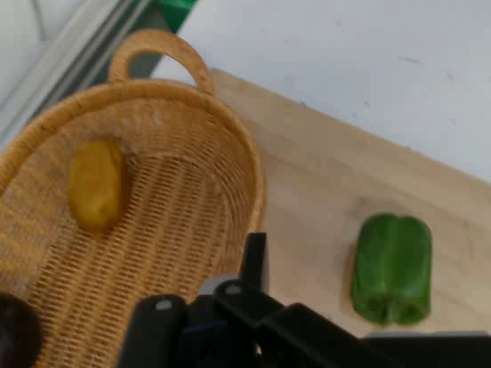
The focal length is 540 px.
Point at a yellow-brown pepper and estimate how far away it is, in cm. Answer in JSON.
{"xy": [95, 184], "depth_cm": 49.2}
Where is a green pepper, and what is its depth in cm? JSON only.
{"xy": [392, 269], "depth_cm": 41.6}
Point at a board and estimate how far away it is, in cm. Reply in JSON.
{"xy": [303, 191], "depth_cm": 53.0}
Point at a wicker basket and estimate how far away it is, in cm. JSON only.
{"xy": [177, 209], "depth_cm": 53.3}
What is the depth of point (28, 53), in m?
0.72
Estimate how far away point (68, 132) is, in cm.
54.3
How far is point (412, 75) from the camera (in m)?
0.61
